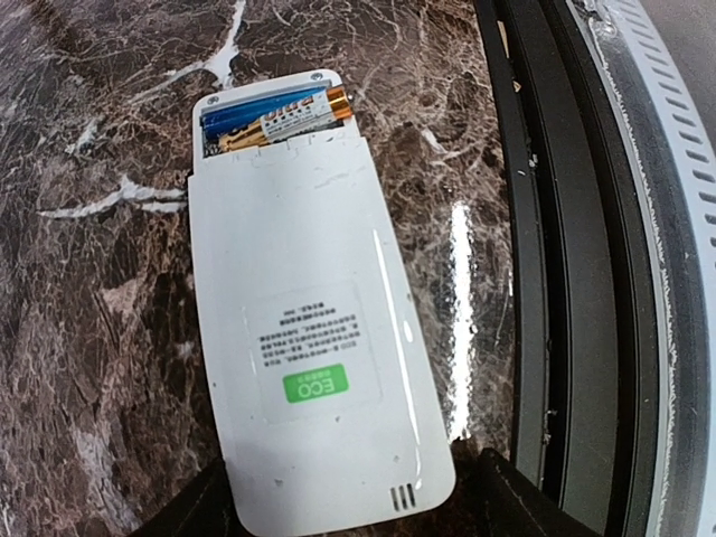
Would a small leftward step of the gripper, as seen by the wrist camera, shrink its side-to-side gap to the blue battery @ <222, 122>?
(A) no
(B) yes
B
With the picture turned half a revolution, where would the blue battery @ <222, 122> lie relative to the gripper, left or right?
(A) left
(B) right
B
